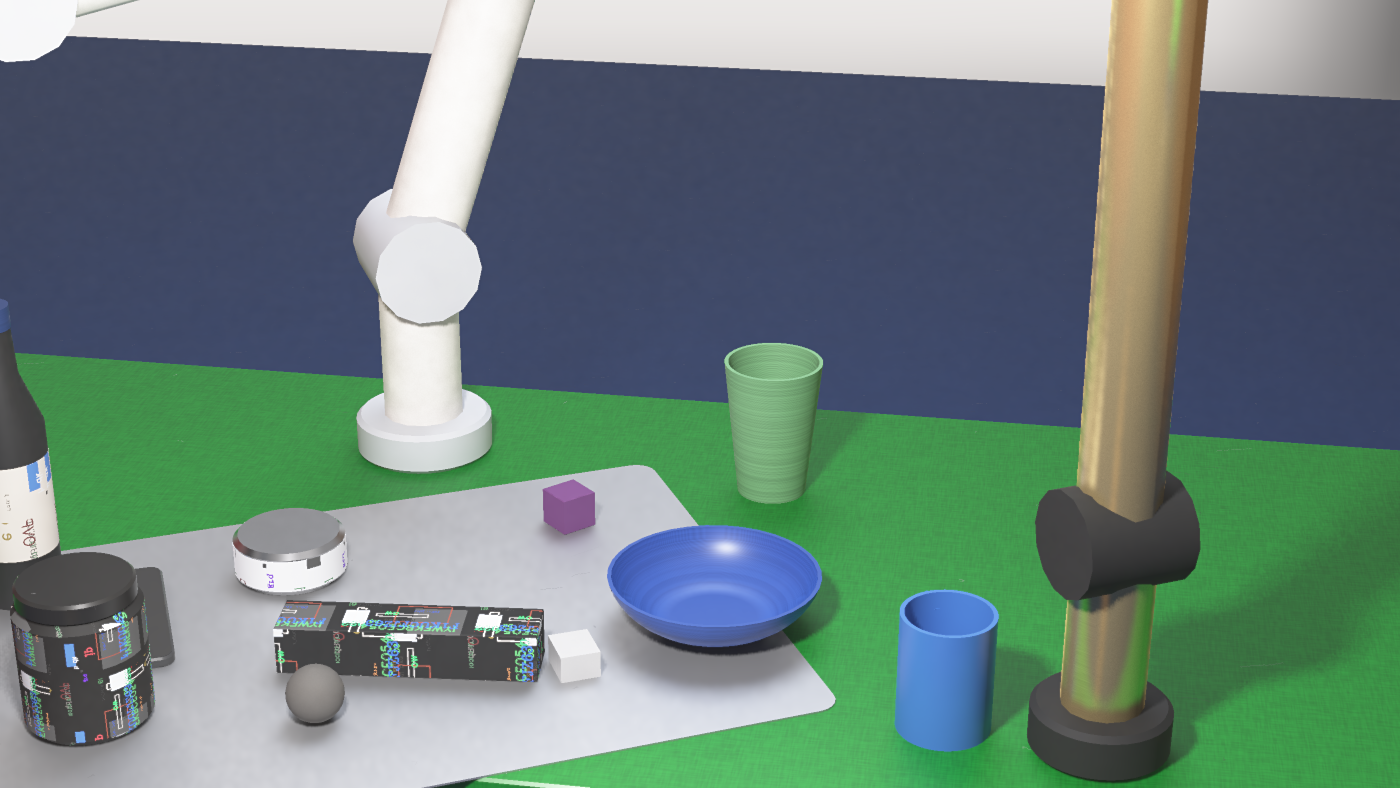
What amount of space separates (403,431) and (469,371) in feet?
7.480

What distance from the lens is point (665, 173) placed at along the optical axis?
17.177 ft

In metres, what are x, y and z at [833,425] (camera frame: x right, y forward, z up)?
(0.118, 1.971, -0.028)

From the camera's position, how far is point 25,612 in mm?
1454

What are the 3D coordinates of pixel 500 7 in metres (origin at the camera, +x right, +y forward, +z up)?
(-0.158, 1.763, 0.306)

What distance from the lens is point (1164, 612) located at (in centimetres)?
166.4

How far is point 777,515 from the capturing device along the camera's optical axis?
180.8 centimetres

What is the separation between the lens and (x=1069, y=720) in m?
1.460

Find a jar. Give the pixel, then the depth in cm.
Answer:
[82, 648], 145.3 cm

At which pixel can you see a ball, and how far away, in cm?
(315,693), 149.2 cm

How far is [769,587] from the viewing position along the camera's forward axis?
167.3 centimetres

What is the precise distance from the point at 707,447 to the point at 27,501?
58.2 centimetres

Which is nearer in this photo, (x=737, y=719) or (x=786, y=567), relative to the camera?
(x=737, y=719)

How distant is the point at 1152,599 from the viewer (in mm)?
1437

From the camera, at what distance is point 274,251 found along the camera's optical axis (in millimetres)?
4733

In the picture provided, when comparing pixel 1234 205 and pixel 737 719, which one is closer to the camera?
pixel 737 719

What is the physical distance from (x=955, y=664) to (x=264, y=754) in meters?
0.461

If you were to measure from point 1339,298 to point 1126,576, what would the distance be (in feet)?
10.778

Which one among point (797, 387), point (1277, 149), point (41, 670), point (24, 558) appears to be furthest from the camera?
point (1277, 149)
